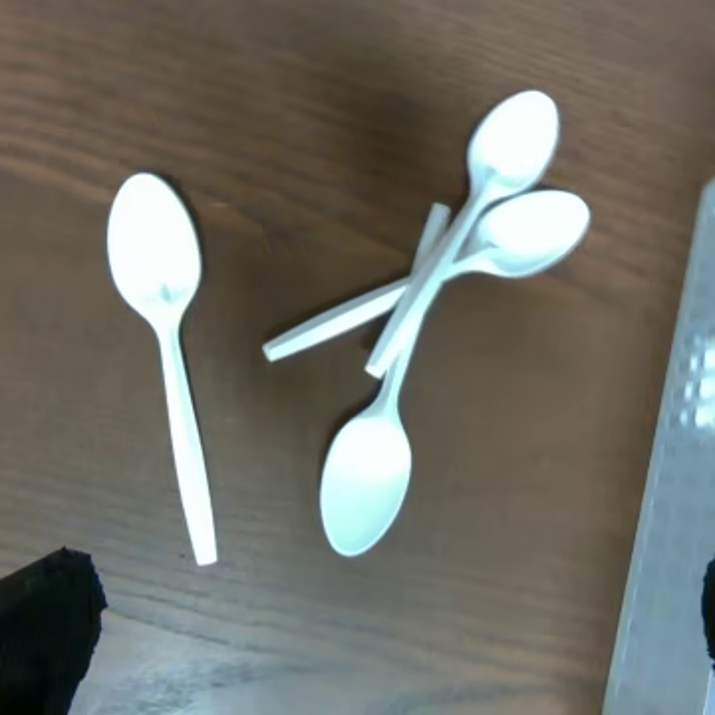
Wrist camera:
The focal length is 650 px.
the spoon near (153, 245) L/R: left
